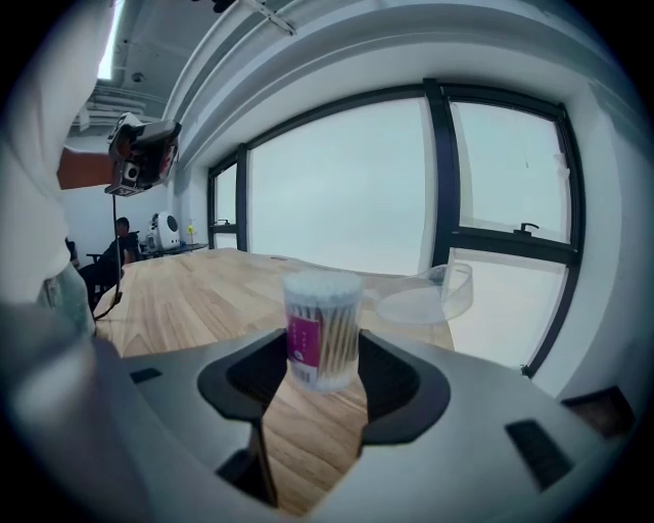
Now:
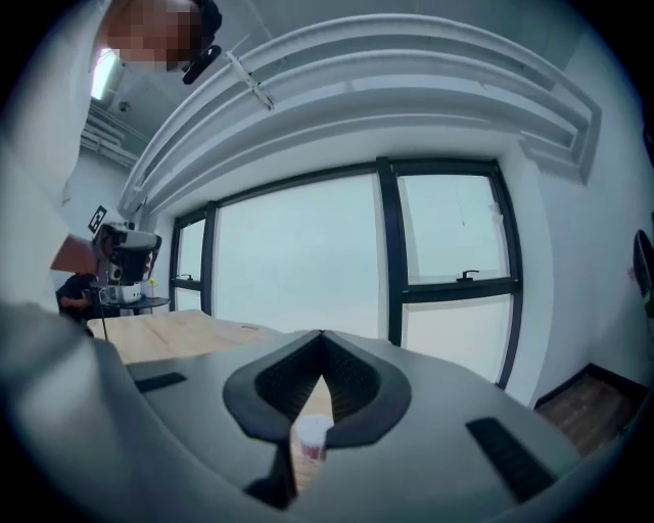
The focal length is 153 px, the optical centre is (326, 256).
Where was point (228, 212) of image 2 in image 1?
[259, 153]
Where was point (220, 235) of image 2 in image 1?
[252, 178]
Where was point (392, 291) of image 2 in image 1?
[440, 232]
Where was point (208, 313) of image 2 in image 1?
[243, 250]
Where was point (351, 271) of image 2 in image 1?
[392, 206]
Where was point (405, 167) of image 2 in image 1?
[458, 90]
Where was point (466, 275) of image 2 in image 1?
[525, 228]
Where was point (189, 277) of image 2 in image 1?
[226, 222]
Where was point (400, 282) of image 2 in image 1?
[450, 222]
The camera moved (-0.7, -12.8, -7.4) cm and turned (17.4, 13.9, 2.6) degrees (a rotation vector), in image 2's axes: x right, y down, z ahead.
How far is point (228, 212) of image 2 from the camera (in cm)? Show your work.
Match in image 1: (259, 153)
Lens distortion: too large to triangulate
Estimated depth ≈ 139.0 cm
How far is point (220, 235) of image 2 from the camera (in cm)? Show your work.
Match in image 1: (252, 178)
Lens distortion: too large to triangulate
Estimated depth ≈ 138.9 cm
